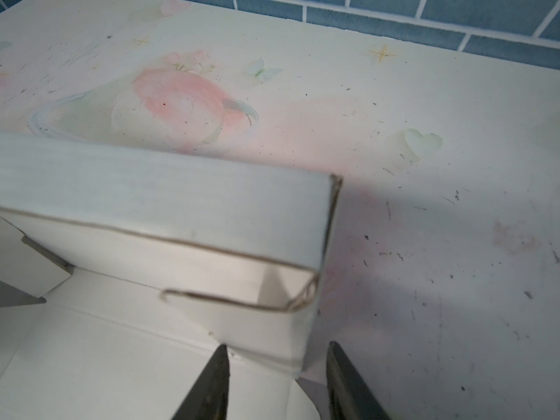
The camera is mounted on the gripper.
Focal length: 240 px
[INFO] d_depth(the surface at (305, 86), the surface at (99, 360)): 12.8 centimeters.
[INFO] the surface at (75, 345) observed depth: 15.9 centimeters.
[INFO] distant one of the surface at (398, 54), the surface at (205, 150): The surface at (398, 54).
